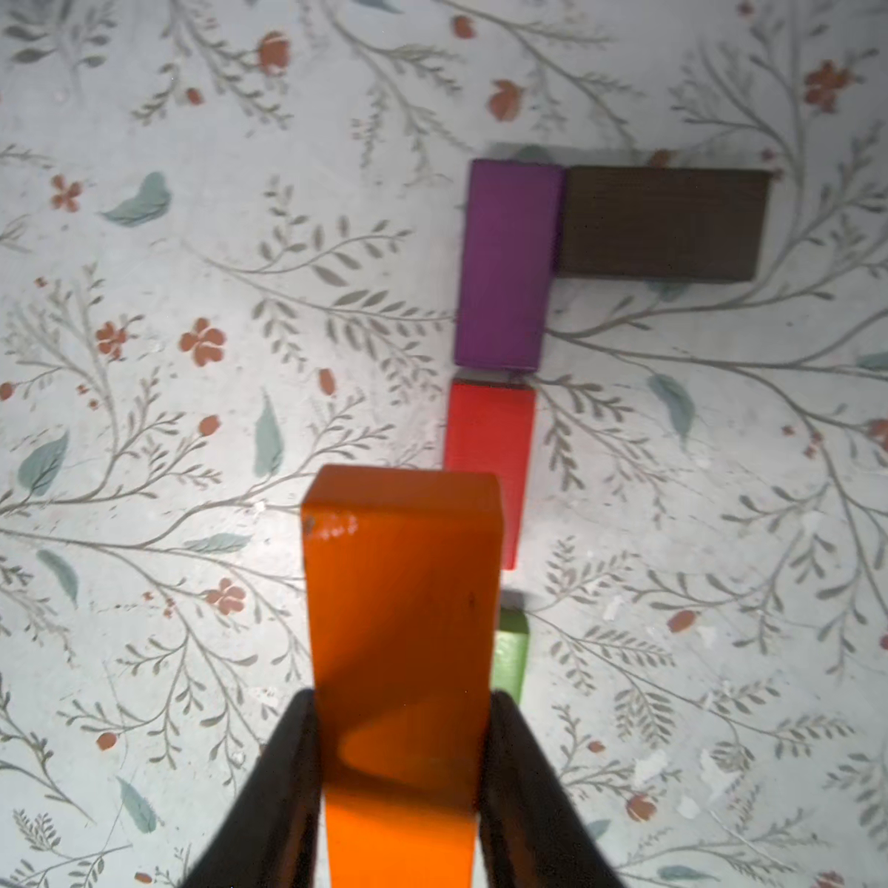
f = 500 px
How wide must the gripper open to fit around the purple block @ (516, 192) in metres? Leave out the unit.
0.029
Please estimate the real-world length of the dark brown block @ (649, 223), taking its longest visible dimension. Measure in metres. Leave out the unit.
0.060
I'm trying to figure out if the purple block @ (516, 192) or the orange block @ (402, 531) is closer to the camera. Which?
orange block
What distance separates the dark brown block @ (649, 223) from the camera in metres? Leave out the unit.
0.150
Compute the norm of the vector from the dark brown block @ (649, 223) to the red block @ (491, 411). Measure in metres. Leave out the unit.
0.071
